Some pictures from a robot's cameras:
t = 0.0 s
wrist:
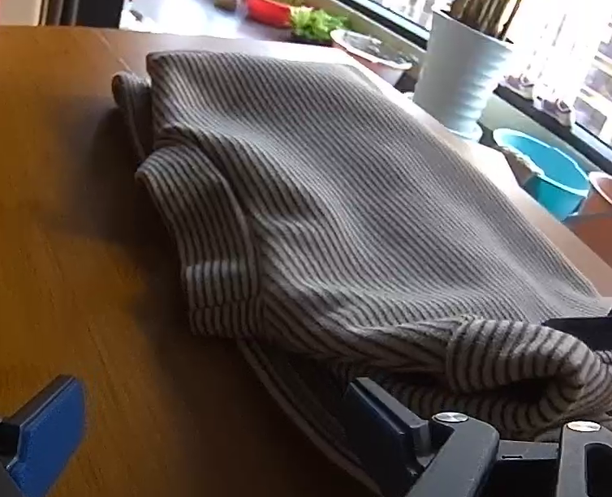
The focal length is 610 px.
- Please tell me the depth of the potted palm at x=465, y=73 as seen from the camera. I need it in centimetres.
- 187.6 cm.
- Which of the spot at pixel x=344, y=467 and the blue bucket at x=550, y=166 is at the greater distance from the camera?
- The blue bucket at x=550, y=166.
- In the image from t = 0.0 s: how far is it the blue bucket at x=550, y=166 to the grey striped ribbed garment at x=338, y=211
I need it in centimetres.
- 178.8 cm.
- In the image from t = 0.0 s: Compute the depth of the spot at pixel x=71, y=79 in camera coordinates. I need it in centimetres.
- 36.7 cm.
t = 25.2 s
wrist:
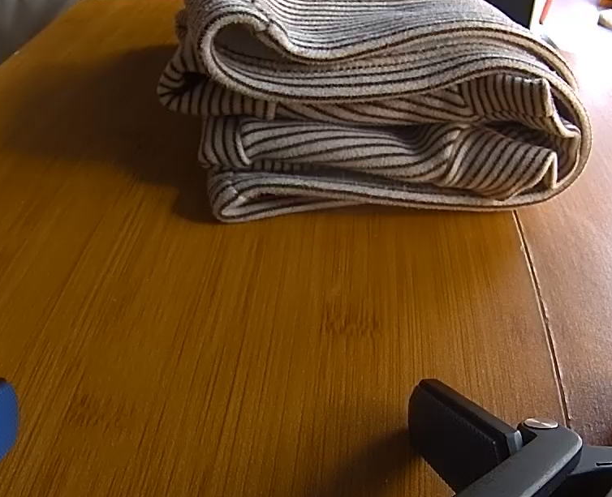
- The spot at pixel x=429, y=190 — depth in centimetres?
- 22.1 cm.
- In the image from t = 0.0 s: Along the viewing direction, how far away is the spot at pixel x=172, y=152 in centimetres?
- 26.6 cm.
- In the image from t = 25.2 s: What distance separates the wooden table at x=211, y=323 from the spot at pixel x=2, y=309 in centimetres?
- 6.6 cm.
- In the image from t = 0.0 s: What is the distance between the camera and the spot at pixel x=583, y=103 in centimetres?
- 201.8 cm.
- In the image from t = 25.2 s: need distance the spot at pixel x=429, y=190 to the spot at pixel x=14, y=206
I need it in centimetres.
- 15.6 cm.
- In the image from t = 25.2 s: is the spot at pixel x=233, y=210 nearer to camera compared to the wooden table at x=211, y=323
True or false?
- False.
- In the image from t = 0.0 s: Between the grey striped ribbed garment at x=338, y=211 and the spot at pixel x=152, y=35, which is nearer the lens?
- The grey striped ribbed garment at x=338, y=211.
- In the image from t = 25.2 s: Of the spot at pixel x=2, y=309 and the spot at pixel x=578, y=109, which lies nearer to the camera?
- The spot at pixel x=2, y=309.
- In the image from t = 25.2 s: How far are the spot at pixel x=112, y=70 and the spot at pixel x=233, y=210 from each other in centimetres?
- 14.9 cm.
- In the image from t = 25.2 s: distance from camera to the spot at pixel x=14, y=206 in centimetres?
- 21.1 cm.
